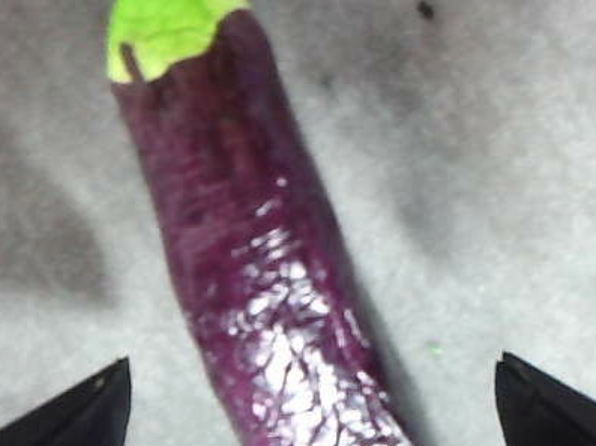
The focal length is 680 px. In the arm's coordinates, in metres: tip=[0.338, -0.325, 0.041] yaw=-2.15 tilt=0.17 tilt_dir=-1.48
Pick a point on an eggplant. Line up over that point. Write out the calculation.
Eggplant: pixel (279, 331)
Where the gripper would land: (314, 379)
Gap right in the image ≈ -0.007 m
Gap up in the image ≈ 0.012 m
Image right, in the arm's axes = (cos(yaw), sin(yaw)) = (cos(-2.15), sin(-2.15)) = (-0.547, -0.837)
Image up, in the arm's axes = (-sin(yaw), cos(yaw)) = (0.837, -0.547)
Move = gap right × image right + gap up × image up = -0.007 × (-0.547, -0.837) + 0.012 × (0.837, -0.547) = (0.014, -0.001) m
New position = tip + move = (0.338, -0.325) + (0.014, -0.001) = (0.352, -0.326) m
Distance to move = √(0.014² + (-0.001)²) = 0.014 m
Already lined up (within 0.02 m)? 0.014 < 0.02, so yes
